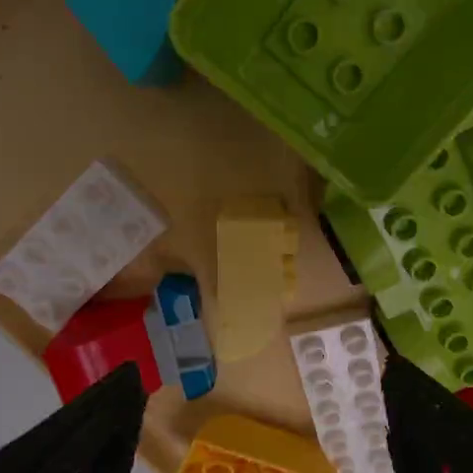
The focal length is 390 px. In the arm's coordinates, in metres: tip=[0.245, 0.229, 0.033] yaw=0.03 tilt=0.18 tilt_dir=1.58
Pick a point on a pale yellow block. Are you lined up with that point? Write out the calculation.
Pale yellow block: pixel (248, 282)
Going straight down, the gripper lands at: (264, 324)
Offset right in the image ~ -0.005 m
Offset up in the image ~ 0.015 m
Image right, in the arm's axes = (cos(yaw), sin(yaw)) = (cos(0.03), sin(0.03)) = (1.000, 0.030)
Image up, in the arm's axes = (-sin(yaw), cos(yaw)) = (-0.030, 1.000)
Move = offset right * image right + offset up * image up = -0.005 * (1.000, 0.030) + 0.015 * (-0.030, 1.000) = (-0.005, 0.015) m
Target = tip + move = (0.245, 0.229) + (-0.005, 0.015) = (0.240, 0.244) m
Length of the move = sqrt((-0.005)**2 + 0.015**2) = 0.016 m
Lined up (within 0.02 m)? 0.016 < 0.02, so yes
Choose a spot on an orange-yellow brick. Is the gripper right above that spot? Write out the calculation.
Orange-yellow brick: pixel (235, 455)
Going straight down, the gripper lands at: (264, 324)
Offset right in the image ~ -0.012 m
Offset up in the image ~ -0.067 m
Image right, in the arm's axes = (cos(yaw), sin(yaw)) = (cos(0.03), sin(0.03)) = (1.000, 0.030)
Image up, in the arm's axes = (-sin(yaw), cos(yaw)) = (-0.030, 1.000)
Move = offset right * image right + offset up * image up = -0.012 * (1.000, 0.030) + (-0.067) * (-0.030, 1.000) = (-0.010, -0.067) m
Target = tip + move = (0.245, 0.229) + (-0.010, -0.067) = (0.235, 0.162) m
Length of the move = sqrt((-0.010)**2 + (-0.067)**2) = 0.068 m
Lined up (within 0.02 m)? 0.068 >= 0.02, so no
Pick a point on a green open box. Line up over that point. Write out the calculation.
Green open box: pixel (344, 90)
Going straight down, the gripper lands at: (264, 324)
Offset right in the image ~ 0.023 m
Offset up in the image ~ 0.070 m
Image right, in the arm's axes = (cos(yaw), sin(yaw)) = (cos(0.03), sin(0.03)) = (1.000, 0.030)
Image up, in the arm's axes = (-sin(yaw), cos(yaw)) = (-0.030, 1.000)
Move = offset right * image right + offset up * image up = 0.023 * (1.000, 0.030) + 0.070 * (-0.030, 1.000) = (0.021, 0.071) m
Target = tip + move = (0.245, 0.229) + (0.021, 0.071) = (0.266, 0.300) m
Length of the move = sqrt(0.021**2 + 0.071**2) = 0.074 m
Already lined up (within 0.02 m)? 0.074 >= 0.02, so no
